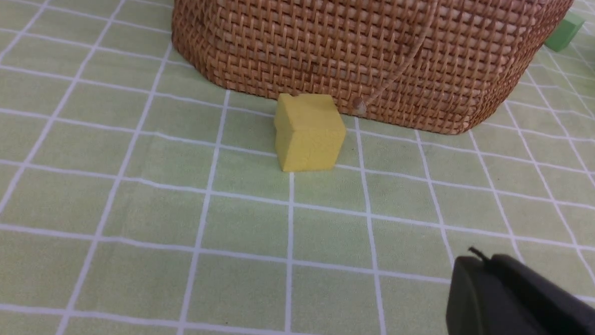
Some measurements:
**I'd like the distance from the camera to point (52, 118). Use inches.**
11

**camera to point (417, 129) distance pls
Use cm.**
36

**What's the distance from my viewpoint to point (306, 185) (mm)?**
283

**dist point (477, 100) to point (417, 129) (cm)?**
5

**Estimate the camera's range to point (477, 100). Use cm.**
32

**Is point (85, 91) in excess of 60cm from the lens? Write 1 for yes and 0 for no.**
0

